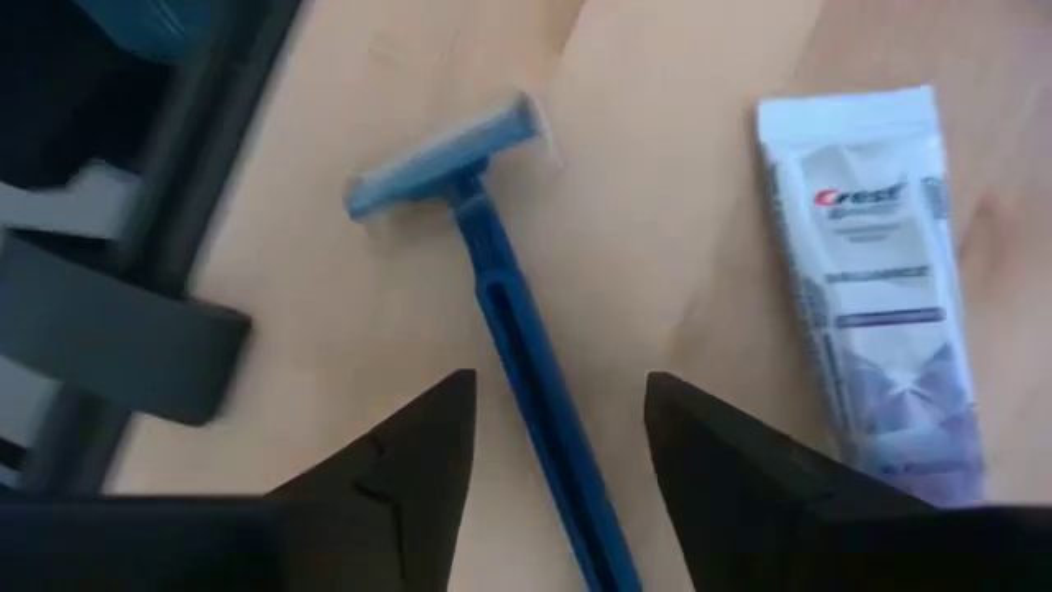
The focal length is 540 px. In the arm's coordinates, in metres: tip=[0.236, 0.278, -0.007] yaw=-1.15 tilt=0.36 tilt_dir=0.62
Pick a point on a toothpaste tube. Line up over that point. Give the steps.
Toothpaste tube: at (852, 145)
Where the gripper would land: (572, 390)
Gap right in the picture ≈ 0.055 m
Gap up in the picture ≈ 0.050 m
Picture right, in the arm's axes = (cos(yaw), sin(yaw)) = (cos(-1.15), sin(-1.15)) = (0.408, -0.913)
Picture up, in the arm's axes = (-sin(yaw), cos(yaw)) = (0.913, 0.408)
Move = gap right × picture right + gap up × picture up = 0.055 × (0.408, -0.913) + 0.050 × (0.913, 0.408) = (0.068, -0.030) m
Goal = tip + move = (0.236, 0.278) + (0.068, -0.030) = (0.304, 0.248) m
Length of the move = √(0.068² + (-0.030)²) = 0.074 m
Lined up to begin with (within 0.02 m)? 0.074 ≥ 0.02, so no
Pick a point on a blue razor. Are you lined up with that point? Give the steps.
Blue razor: at (439, 171)
Where the gripper would land: (572, 390)
Gap right in the picture ≈ -0.026 m
Gap up in the picture ≈ 0.043 m
Picture right, in the arm's axes = (cos(yaw), sin(yaw)) = (cos(-1.15), sin(-1.15)) = (0.408, -0.913)
Picture up, in the arm's axes = (-sin(yaw), cos(yaw)) = (0.913, 0.408)
Move = gap right × picture right + gap up × picture up = -0.026 × (0.408, -0.913) + 0.043 × (0.913, 0.408) = (0.029, 0.041) m
Goal = tip + move = (0.236, 0.278) + (0.029, 0.041) = (0.265, 0.319) m
Length of the move = √(0.029² + 0.041²) = 0.050 m
Lined up (within 0.02 m)? 0.050 ≥ 0.02, so no
